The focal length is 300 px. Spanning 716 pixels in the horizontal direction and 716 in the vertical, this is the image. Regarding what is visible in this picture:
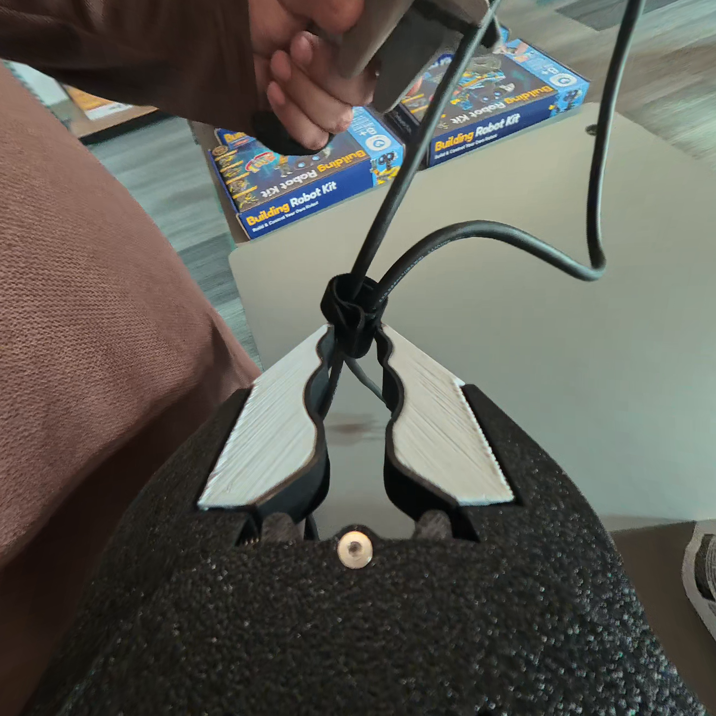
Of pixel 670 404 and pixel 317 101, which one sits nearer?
pixel 317 101

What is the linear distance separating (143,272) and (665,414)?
0.498 metres

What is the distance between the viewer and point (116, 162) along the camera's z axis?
79.61 inches

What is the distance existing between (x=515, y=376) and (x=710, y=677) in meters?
0.285

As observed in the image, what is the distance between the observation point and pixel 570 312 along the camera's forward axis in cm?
39.7

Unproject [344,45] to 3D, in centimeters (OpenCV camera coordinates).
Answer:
(-0.7, -16.5, 15.9)

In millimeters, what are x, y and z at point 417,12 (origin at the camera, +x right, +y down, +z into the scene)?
(31, -181, 157)

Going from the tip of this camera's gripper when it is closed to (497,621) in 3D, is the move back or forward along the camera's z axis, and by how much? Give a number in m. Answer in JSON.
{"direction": "back", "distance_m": 0.109}

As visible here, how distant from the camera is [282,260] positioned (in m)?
0.504

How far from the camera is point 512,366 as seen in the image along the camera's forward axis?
1.235ft

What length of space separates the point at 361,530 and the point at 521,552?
3.0 cm

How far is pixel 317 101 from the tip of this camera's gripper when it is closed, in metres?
0.161

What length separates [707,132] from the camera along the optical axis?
1.486m

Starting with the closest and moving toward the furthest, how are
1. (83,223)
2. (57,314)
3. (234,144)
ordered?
(57,314), (83,223), (234,144)

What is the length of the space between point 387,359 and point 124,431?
12.7 cm

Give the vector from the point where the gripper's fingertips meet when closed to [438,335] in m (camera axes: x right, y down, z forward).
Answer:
(0.110, -0.017, 0.255)

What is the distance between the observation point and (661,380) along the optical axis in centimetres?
34.7

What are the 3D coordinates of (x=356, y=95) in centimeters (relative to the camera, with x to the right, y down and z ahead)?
(-0.1, -17.0, 19.4)

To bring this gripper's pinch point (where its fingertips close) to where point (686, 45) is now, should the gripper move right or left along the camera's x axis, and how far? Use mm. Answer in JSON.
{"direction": "right", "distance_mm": 1980}

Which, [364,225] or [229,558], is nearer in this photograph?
[229,558]

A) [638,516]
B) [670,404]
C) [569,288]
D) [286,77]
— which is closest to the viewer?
[286,77]

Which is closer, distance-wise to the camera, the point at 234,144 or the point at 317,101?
the point at 317,101

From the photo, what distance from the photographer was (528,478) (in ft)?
0.223

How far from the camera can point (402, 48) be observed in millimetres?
169

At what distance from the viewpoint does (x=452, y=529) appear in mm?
63

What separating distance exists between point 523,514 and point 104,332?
16.7cm

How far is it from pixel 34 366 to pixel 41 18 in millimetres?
247
